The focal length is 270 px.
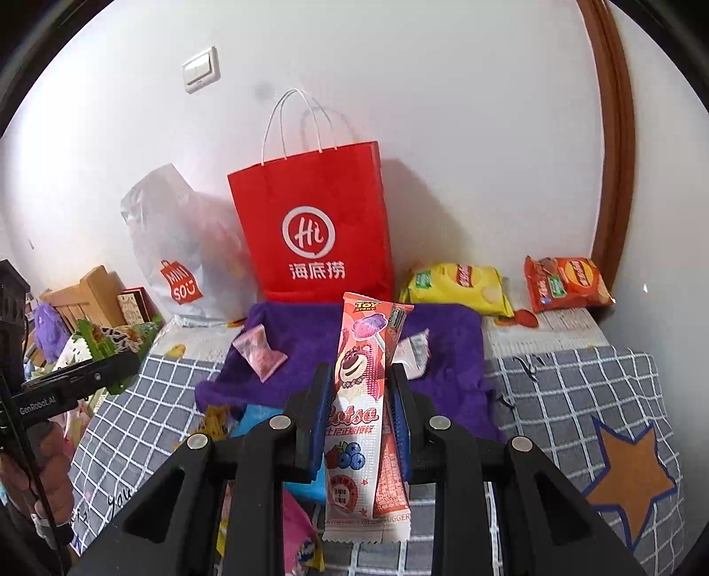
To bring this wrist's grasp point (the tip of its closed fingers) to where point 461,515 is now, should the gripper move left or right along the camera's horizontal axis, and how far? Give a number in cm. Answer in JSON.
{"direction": "right", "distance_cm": 2.0}

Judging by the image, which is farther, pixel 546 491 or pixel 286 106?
pixel 286 106

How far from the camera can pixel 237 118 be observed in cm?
39.6

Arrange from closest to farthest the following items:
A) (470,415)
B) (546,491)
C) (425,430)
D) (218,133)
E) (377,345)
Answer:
(546,491), (425,430), (377,345), (470,415), (218,133)

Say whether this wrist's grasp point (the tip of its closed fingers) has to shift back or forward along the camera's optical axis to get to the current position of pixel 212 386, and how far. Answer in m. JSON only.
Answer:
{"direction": "forward", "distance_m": 0.184}

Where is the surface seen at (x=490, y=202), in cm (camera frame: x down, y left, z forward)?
(-18.2, -24.1, 43.9)

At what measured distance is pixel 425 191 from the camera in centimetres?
45.0

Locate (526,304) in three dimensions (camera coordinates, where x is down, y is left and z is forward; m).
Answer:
(0.006, -0.304, 0.435)

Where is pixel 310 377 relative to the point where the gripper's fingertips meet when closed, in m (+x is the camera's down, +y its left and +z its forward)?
(0.069, 0.070, 0.234)

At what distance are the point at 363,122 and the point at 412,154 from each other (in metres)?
0.103

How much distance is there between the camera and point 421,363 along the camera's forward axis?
1.072ft

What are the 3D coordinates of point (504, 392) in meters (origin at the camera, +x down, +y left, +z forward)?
(0.113, -0.177, 0.290)

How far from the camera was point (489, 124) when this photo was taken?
1.174 feet

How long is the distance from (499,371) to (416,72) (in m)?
0.479

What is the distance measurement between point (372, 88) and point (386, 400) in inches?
18.44

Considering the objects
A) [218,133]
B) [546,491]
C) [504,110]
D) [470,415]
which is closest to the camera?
[546,491]

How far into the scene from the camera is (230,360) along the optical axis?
1.178 ft

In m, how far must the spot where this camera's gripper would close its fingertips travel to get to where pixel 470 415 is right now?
0.180

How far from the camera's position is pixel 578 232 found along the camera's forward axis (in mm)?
426

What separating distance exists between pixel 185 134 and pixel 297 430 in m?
0.630

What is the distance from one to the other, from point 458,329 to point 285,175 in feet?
1.089

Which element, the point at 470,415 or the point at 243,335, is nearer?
the point at 470,415

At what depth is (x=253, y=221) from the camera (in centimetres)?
40.2

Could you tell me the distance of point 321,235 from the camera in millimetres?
401

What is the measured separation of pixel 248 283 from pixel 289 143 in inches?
10.82

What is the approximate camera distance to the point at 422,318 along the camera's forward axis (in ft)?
1.342
